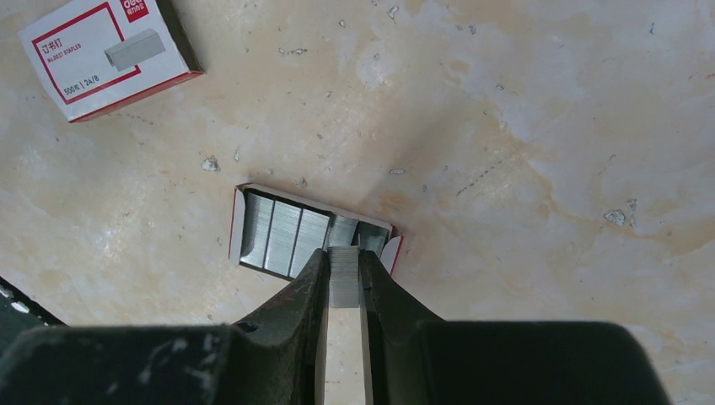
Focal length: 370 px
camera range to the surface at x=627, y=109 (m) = 0.125
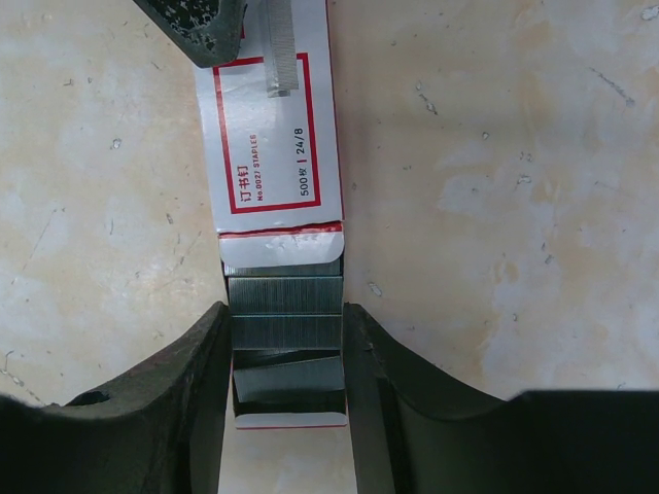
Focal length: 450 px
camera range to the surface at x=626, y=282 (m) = 0.154
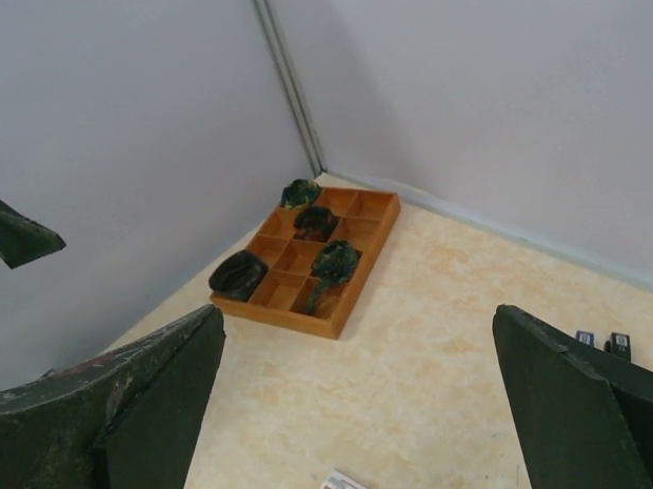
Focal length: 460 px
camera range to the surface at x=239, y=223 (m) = 1.109
